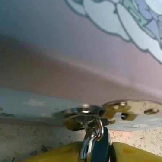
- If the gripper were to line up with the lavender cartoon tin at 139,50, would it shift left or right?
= right
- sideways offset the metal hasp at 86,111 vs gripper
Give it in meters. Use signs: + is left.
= 0.004
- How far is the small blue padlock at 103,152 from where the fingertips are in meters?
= 0.022
